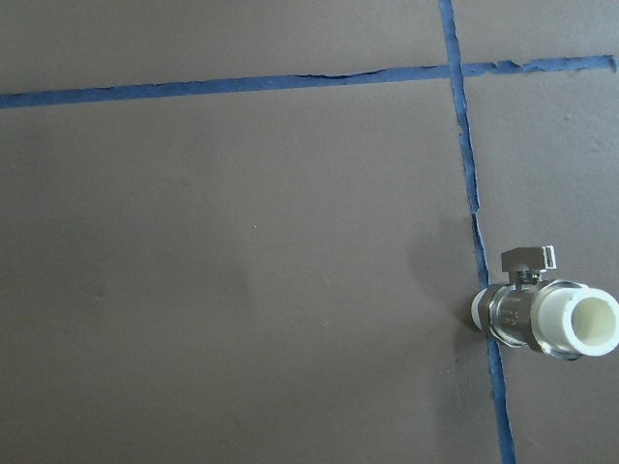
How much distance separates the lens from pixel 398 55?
326 mm

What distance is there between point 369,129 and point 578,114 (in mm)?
158

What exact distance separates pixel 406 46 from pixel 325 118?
0.267ft

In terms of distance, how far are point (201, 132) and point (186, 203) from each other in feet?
0.164

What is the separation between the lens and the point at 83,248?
0.295 m

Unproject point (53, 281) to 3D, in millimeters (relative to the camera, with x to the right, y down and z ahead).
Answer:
(-166, 31, 292)

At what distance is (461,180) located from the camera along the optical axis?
1.051 feet

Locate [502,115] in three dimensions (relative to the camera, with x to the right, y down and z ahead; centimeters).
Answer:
(14.0, -8.7, 32.8)

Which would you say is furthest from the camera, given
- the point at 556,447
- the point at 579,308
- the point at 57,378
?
the point at 556,447

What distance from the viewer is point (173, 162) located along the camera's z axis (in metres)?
0.305

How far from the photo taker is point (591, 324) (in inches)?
8.96

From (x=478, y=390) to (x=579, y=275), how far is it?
11.0 centimetres

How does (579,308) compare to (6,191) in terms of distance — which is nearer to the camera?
(579,308)

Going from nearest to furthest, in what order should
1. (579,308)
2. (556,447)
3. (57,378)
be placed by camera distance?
(579,308)
(57,378)
(556,447)

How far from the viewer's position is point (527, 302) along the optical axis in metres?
0.242

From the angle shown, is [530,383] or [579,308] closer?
[579,308]

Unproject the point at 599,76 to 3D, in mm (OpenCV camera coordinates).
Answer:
(218, -119, 337)

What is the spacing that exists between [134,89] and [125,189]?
7.0cm

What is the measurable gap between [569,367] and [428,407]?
0.342 ft

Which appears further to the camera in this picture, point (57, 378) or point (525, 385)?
point (525, 385)

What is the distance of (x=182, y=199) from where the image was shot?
0.995ft

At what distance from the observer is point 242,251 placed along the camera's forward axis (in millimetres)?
303

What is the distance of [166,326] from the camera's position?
0.966 feet
